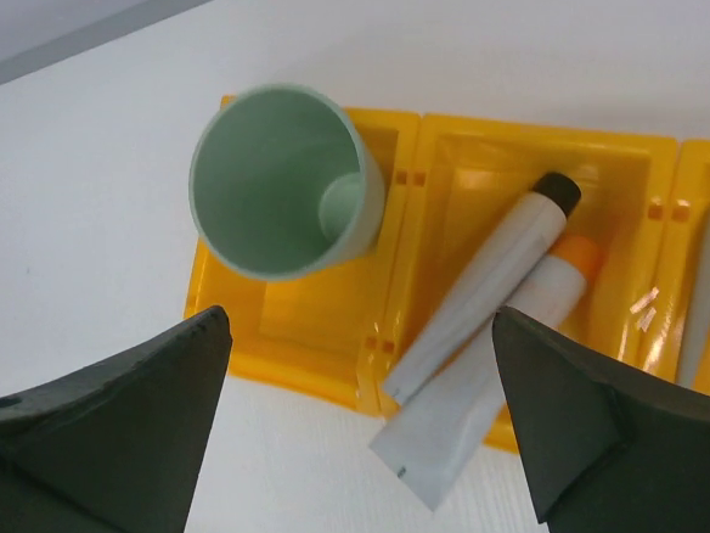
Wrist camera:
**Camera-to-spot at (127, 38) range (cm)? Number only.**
39.8

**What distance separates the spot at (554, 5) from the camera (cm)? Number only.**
29.5

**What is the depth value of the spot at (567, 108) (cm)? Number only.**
29.2

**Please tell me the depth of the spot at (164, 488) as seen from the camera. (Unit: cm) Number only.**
10.3

